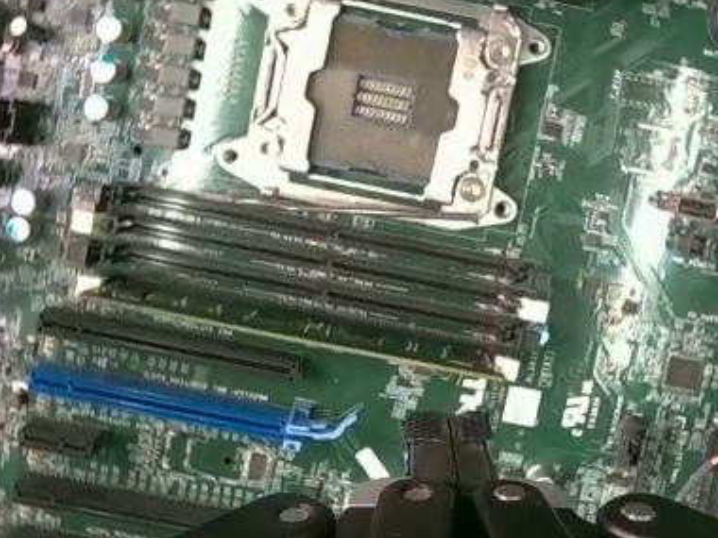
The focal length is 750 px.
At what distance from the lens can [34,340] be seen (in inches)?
10.70

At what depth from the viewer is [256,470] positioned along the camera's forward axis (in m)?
0.273

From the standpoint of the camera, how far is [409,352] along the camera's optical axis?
0.251m

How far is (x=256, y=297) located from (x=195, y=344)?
26mm

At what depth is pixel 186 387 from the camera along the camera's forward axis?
10.64 inches

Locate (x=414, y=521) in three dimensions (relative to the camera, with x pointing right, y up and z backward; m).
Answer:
(0.008, -0.034, -0.103)

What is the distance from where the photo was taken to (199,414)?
0.262 metres

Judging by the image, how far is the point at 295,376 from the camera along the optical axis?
0.851ft

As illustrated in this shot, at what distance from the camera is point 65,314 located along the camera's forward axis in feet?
0.868

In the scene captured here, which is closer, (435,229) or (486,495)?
(486,495)

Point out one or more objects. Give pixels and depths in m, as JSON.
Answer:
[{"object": "processor socket", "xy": [375, 102], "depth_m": 0.248}, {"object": "ram", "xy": [307, 319], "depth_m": 0.257}]

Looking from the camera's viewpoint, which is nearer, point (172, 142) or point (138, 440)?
point (172, 142)

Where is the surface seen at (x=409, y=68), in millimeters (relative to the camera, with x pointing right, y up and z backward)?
(17, 67, -244)

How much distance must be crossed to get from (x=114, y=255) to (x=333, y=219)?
0.074 meters

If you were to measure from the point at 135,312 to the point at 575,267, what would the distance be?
0.503ft

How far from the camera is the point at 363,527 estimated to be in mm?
109

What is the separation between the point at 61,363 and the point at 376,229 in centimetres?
12.1
